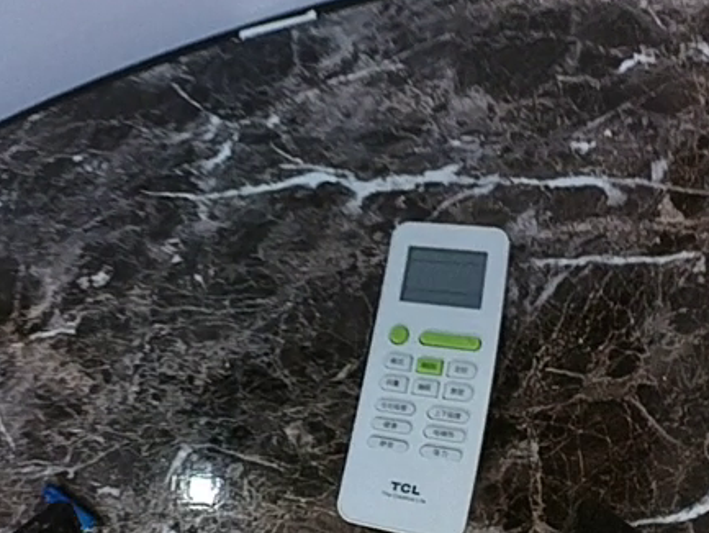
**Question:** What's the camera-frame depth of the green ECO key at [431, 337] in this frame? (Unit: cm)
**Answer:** approximately 23.8cm

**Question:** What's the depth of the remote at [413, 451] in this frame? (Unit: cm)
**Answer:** approximately 22.1cm

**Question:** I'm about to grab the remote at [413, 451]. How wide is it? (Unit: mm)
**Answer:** approximately 55mm

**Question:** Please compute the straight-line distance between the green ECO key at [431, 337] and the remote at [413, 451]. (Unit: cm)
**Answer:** approximately 5.0cm

